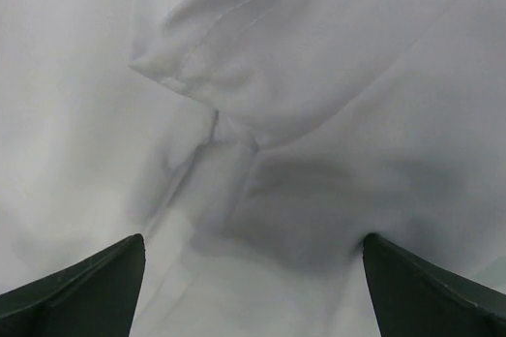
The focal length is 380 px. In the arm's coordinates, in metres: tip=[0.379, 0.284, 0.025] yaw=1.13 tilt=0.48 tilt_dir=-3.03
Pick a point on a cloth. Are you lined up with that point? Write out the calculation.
Cloth: pixel (253, 114)
Spot straight below the gripper: (259, 232)
Offset right in the image: about -0.002 m
Offset up in the image: about 0.050 m
Image right, in the arm's axes = (cos(yaw), sin(yaw)) = (cos(1.13), sin(1.13)) = (0.427, 0.904)
Image up, in the arm's axes = (-sin(yaw), cos(yaw)) = (-0.904, 0.427)
Move = offset right * image right + offset up * image up = -0.002 * (0.427, 0.904) + 0.050 * (-0.904, 0.427) = (-0.046, 0.020) m
Target = tip + move = (0.379, 0.284) + (-0.046, 0.020) = (0.333, 0.304) m
Distance to move = sqrt((-0.046)^2 + 0.020^2) = 0.050 m
Lined up (within 0.02 m)? 0.050 >= 0.02, so no
